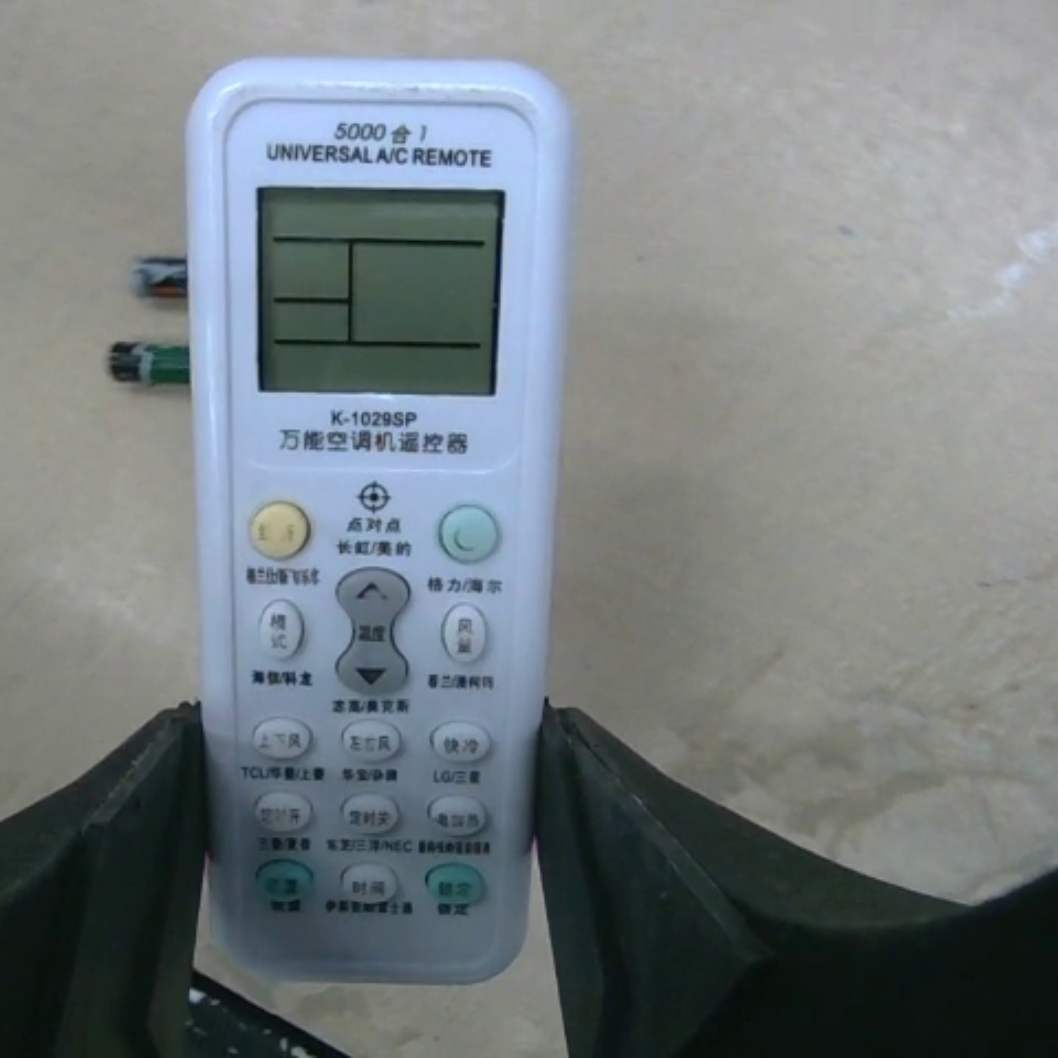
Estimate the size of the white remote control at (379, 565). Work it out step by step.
Physical size: about 12.7 cm
Opposite edges: (379, 62), (379, 979)
Size in the image = 979 - 62 = 917 px
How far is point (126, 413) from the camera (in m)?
0.24
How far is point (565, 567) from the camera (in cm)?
21.8
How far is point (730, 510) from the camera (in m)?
0.21
